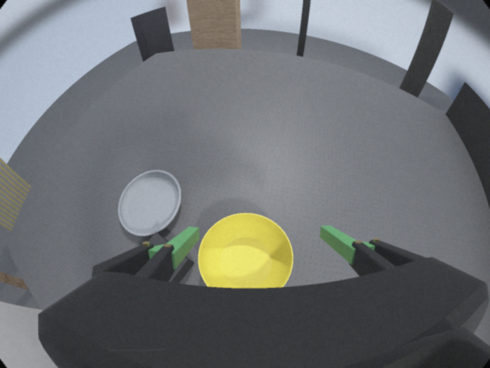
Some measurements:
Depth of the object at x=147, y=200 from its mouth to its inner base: 1.3 centimetres
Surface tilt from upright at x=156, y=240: 89°
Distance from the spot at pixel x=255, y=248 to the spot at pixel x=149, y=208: 19.9 centimetres
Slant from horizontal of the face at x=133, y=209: 0°
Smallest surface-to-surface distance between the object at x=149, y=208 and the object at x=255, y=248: 7.6 centimetres
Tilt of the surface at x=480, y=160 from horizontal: 90°
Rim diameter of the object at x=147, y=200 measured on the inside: 12.3 centimetres
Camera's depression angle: 58°
